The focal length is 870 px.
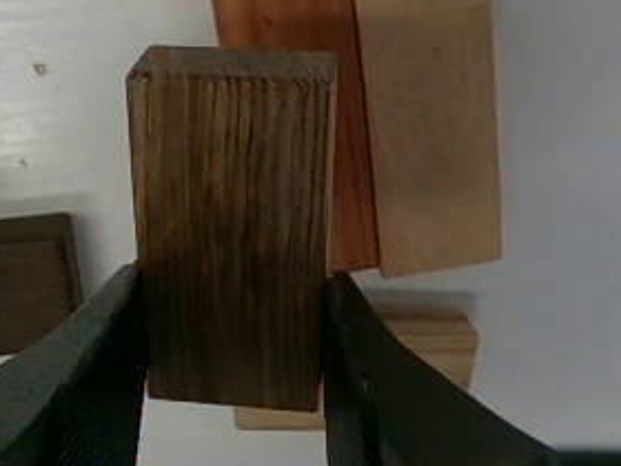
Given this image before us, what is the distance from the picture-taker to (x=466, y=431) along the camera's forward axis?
0.081m

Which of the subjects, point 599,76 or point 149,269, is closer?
point 149,269

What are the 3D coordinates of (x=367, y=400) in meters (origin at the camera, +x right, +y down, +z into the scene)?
(0.006, 0.017, 0.090)

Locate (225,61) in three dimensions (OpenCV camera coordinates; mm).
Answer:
(-12, -25, 124)

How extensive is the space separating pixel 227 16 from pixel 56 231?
0.063 meters

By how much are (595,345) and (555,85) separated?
0.248 feet

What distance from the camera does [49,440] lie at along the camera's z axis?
0.277 ft

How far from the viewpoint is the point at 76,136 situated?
0.651 ft

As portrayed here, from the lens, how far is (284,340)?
13.9 cm

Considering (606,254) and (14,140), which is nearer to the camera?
(14,140)

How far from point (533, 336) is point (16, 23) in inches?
6.05

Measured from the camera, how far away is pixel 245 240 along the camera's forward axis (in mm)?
130

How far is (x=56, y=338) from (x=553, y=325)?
161mm

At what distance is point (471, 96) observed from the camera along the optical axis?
192 mm

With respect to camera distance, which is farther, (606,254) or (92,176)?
(606,254)

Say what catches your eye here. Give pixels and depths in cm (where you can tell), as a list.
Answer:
- dark brown block (231, 216): 12.8 cm
- flat dark block (9, 282): 19.5 cm
- short tan block (418, 333)
- long tan block (426, 72): 18.9 cm

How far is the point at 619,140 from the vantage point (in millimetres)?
218

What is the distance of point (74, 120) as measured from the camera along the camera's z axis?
0.646 feet
